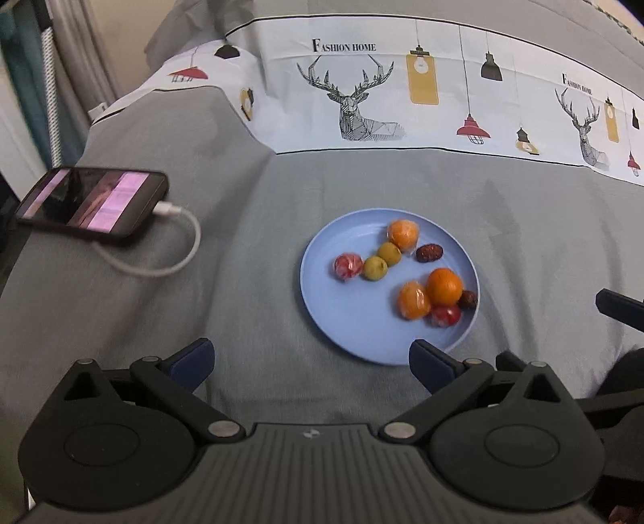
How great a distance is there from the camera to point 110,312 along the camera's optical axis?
16.3 cm

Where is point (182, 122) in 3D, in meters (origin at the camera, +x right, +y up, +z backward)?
(-0.156, 0.173, -0.299)

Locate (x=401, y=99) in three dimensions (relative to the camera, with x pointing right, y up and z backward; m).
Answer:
(0.174, 0.334, -0.508)

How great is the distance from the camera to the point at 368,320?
30.3 centimetres

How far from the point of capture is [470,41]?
429 millimetres

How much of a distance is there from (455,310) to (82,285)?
0.334 metres

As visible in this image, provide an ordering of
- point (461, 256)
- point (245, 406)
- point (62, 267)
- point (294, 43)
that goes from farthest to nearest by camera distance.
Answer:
point (294, 43) > point (461, 256) > point (245, 406) > point (62, 267)

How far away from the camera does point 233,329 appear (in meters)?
0.297

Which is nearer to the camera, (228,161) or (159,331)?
(159,331)

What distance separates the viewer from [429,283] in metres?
0.309

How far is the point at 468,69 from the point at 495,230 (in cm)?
37.7

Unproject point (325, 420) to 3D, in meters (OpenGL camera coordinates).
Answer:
(0.010, -0.134, -0.242)

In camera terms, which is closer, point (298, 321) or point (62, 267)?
point (62, 267)

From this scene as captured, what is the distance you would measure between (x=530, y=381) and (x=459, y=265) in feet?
0.913

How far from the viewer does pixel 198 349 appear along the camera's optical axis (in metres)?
0.119

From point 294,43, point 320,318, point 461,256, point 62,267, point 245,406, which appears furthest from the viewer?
point 294,43

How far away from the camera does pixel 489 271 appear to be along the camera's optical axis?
330 millimetres

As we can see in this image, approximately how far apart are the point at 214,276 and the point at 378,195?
0.847ft

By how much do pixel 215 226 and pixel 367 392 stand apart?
0.223 meters

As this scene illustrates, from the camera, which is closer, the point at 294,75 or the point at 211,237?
the point at 211,237

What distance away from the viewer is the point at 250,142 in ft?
1.394

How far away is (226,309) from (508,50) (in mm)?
752

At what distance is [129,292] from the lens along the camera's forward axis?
178 millimetres
